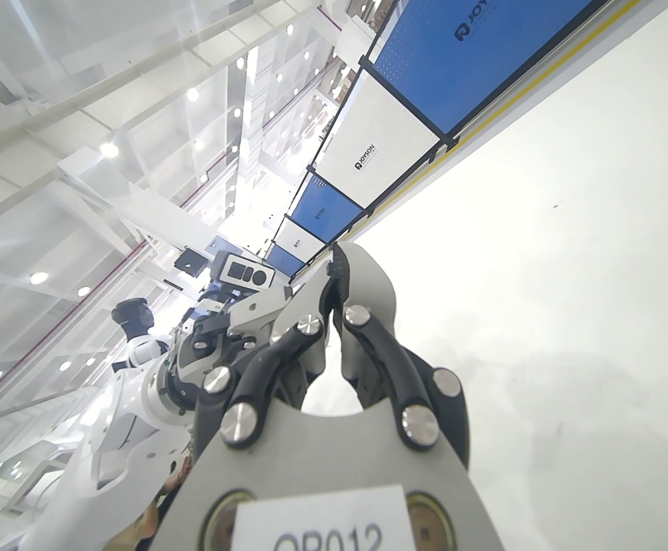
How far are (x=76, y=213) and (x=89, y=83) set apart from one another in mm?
2301

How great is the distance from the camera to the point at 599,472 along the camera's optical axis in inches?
4.37

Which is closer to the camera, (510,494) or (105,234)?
(510,494)

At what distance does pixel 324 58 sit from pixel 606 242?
354.29 inches

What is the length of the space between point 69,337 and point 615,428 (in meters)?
8.105

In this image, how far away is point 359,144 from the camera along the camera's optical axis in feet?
8.399

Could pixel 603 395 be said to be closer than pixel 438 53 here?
Yes

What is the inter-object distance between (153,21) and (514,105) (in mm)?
6356

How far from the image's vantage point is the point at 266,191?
6450mm

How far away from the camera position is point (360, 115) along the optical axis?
2314 mm

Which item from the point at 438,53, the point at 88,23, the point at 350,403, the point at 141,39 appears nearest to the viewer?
the point at 350,403

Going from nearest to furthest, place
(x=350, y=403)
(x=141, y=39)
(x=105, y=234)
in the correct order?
(x=350, y=403)
(x=141, y=39)
(x=105, y=234)

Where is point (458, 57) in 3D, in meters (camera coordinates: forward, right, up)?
(1.738, 0.884, 1.517)

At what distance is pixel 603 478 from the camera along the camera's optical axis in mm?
109

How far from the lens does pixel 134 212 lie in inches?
186.31

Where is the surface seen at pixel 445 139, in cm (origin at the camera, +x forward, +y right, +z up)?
(218.9, 100.1, 114.8)

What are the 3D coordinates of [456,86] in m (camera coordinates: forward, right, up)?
(1.873, 0.941, 1.405)

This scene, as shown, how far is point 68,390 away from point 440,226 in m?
8.560

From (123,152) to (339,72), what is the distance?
5.581 m

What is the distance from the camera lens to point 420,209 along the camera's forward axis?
17.84 inches

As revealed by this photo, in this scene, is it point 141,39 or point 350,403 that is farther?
point 141,39

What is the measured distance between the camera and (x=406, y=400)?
0.068 m

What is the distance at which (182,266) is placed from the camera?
5.152 m
